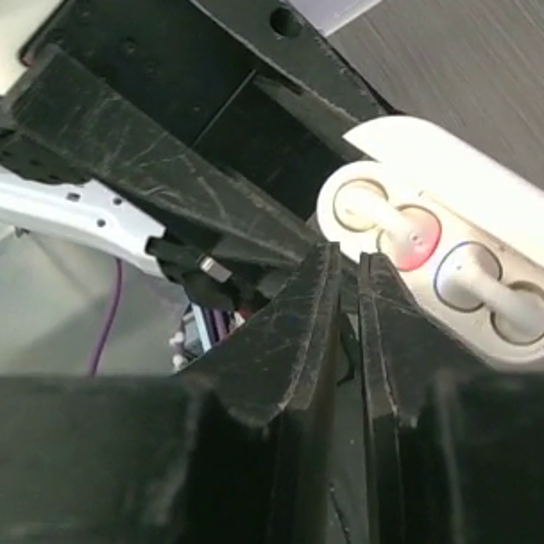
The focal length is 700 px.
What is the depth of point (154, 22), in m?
0.191
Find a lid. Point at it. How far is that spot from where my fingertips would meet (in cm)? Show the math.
Where the fingertips would meet: at (345, 268), depth ~ 14.9 cm
Lid: at (496, 201), depth ~ 14.7 cm
Ahead = object depth - fingertip depth = 14.7 - 14.9 = -0.2 cm
Right of the fingertips ~ 3.2 cm
Down from the fingertips ~ -1.4 cm
Total distance = sqrt(ahead**2 + right**2 + down**2) = sqrt((-0.2)**2 + 3.2**2 + (-1.4)**2) = 3.5 cm
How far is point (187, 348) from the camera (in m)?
0.596
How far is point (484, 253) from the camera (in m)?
0.158
